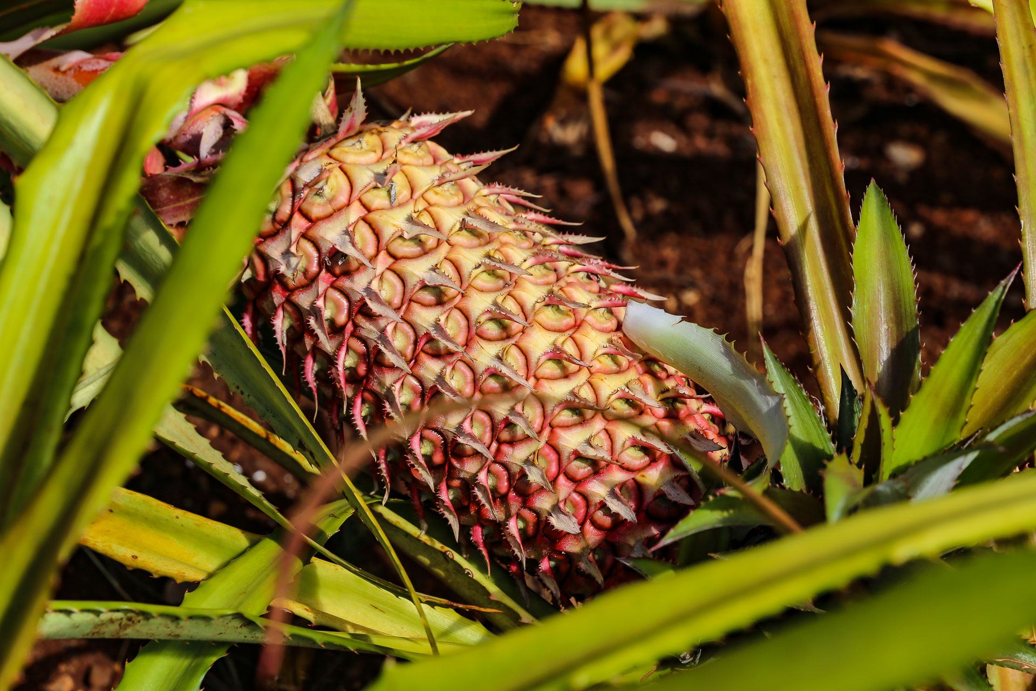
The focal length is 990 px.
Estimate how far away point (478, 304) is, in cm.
33.1
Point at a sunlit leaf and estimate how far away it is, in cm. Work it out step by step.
Location: (200, 628)
Edges: (45, 615), (417, 647)
Apparent size = sqrt((417 - 45)^2 + (647 - 615)^2) = 373 px
Actual size: about 10.9 cm
Depth = focal length * actual size / apparent size = 990 * 10.9 / 373 = 28.9 cm
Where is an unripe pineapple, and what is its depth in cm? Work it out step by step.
Location: (486, 336)
Edges: (299, 157), (656, 539)
Apparent size = sqrt((656 - 299)^2 + (539 - 157)^2) = 523 px
Actual size: about 17.7 cm
Depth = focal length * actual size / apparent size = 990 * 17.7 / 523 = 33.5 cm
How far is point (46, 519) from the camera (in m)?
0.211
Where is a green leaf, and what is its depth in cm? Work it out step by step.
Location: (220, 545)
Edges: (95, 520), (484, 638)
Apparent size = sqrt((484 - 95)^2 + (638 - 520)^2) = 407 px
Actual size: about 14.4 cm
Depth = focal length * actual size / apparent size = 990 * 14.4 / 407 = 35.0 cm
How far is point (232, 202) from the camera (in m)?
0.212
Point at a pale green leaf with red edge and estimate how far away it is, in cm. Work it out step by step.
Location: (886, 304)
Edges: (871, 181), (896, 415)
Apparent size = sqrt((896 - 871)^2 + (415 - 181)^2) = 235 px
Actual size: about 7.4 cm
Depth = focal length * actual size / apparent size = 990 * 7.4 / 235 = 31.2 cm
